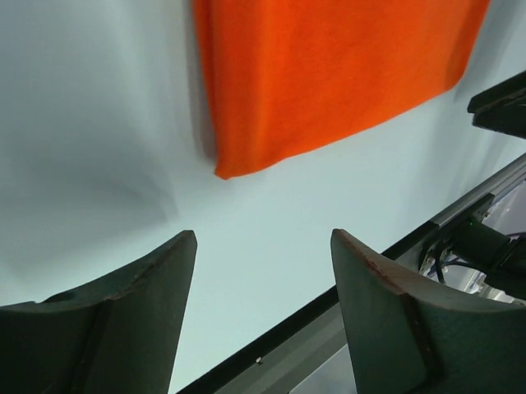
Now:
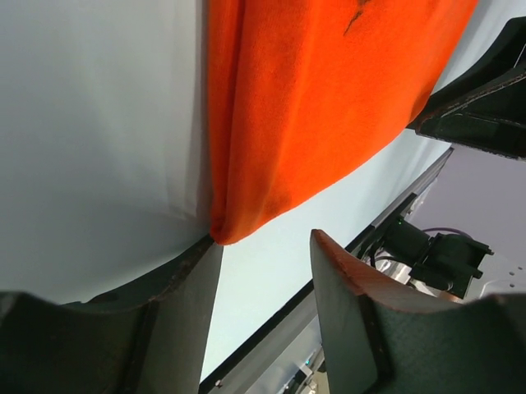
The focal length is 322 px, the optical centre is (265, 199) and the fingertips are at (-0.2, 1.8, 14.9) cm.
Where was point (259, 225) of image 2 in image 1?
[259, 167]
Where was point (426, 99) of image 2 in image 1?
[467, 66]
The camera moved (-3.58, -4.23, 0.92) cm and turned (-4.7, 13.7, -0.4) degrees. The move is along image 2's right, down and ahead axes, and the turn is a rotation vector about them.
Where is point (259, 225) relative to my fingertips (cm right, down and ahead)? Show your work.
Same point in image 1: (259, 167)
Lens distortion: small
Without the rotation = (259, 167) rotated by (4.7, -13.7, 0.4) degrees = (180, 138)
Parallax in y = 138 - 225 = -87 px
Pixels from centre = 138 - 199 = -61 px
Depth = (focal length * move down - pixels from centre * move ahead) / parallax = (322 * (-4.23) - (-61) * 0.92) / (-87) = (-1362.06 - (-56.12)) / (-87) = -1305.94 / (-87) = 15.0 cm
Right of the camera = (x - centre x) * depth / focal length = (259 - 265) * 15.0 / 322 = -0.3 cm
Down from the camera = (y - centre y) * depth / focal length = (225 - 199) * 15.0 / 322 = 1.2 cm
From the fingertips = (right, down, depth) - fingertips = (-0.3, 1.2, 15.0) - (-0.2, 1.8, 14.9) = (-0.1, -0.6, 0.1) cm
Would the fingertips close on that exact spot? yes
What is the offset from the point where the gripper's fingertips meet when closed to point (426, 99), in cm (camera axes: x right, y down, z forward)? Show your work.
Same point in image 1: (467, 66)
Lens distortion: small
Without the rotation = (467, 66) rotated by (4.7, -13.7, 0.4) degrees = (378, 52)
Parallax in x = 378 - 426 = -48 px
Pixels from centre = 378 - 265 = 113 px
Depth = (focal length * move right - pixels from centre * move ahead) / parallax = (322 * (-3.58) - 113 * 0.92) / (-48) = (-1152.76 - 103.96) / (-48) = -1256.72 / (-48) = 26.2 cm
Right of the camera: about 13.2 cm
Down from the camera: about -8.3 cm
From the fingertips = (right, down, depth) - fingertips = (13.2, -8.3, 26.2) - (-0.2, 1.8, 14.9) = (13.4, -10.1, 11.3) cm
Would the fingertips close on that exact spot? no
